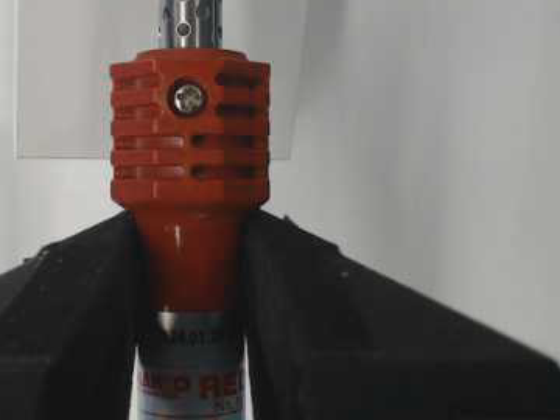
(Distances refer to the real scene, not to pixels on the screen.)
- d(the spot at pixel (343, 391), the spot at pixel (322, 112)): 15.0cm
- distance the spot at pixel (504, 125) to the spot at pixel (481, 302): 4.6cm
- the spot at pixel (257, 145) range from camera: 15.4cm
- the spot at pixel (304, 271) observed depth: 11.9cm
